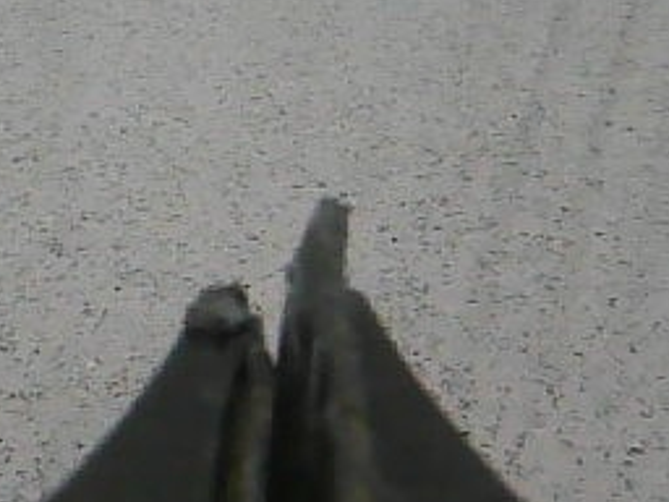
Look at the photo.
The distance between the lens and the surface at [58, 27] is 577mm.
Along the camera's viewing axis, the surface at [380, 82] is 545mm out.
The depth of the surface at [301, 121] is 511mm.
Measured from the camera, the surface at [393, 74] is 550mm away.
